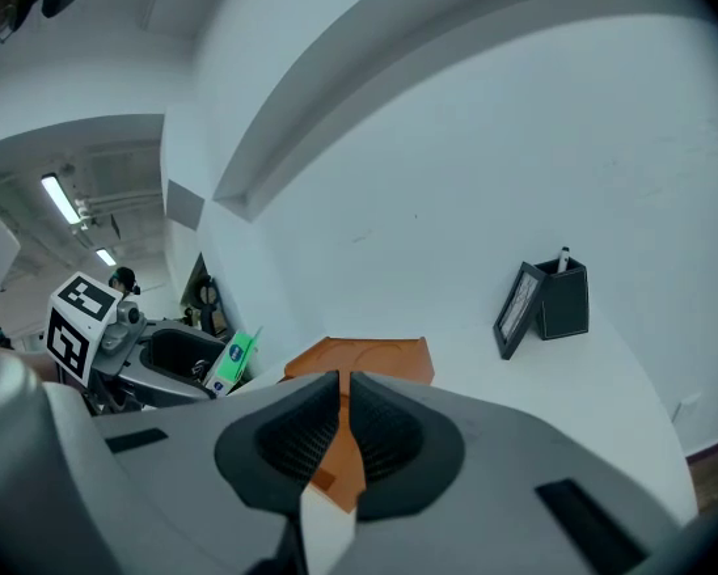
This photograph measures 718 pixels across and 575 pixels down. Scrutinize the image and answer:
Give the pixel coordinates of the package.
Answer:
[232, 360]

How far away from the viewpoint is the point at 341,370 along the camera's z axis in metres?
0.34

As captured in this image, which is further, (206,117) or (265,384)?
(206,117)

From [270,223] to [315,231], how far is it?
0.30 m

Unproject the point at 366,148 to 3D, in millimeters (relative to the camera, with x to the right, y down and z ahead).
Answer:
(25, -378, 471)

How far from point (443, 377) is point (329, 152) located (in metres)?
0.67

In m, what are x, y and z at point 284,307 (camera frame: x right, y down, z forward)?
(-0.370, 0.102, 0.955)

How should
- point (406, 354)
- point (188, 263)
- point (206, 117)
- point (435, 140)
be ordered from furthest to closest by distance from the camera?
point (188, 263), point (206, 117), point (435, 140), point (406, 354)

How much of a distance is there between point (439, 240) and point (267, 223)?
29.56 inches

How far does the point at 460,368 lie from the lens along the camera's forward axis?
0.34 metres

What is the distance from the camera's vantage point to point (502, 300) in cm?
40.0

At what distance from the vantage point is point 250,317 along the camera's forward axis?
87.1cm

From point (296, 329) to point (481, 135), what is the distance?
998mm

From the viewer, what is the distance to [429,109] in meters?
0.35

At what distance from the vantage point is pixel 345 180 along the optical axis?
1.770ft

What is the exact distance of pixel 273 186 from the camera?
73.8cm

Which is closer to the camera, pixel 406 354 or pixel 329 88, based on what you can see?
pixel 406 354

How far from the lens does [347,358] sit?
1.228 ft

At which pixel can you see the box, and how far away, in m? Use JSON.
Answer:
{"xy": [368, 356], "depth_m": 0.357}
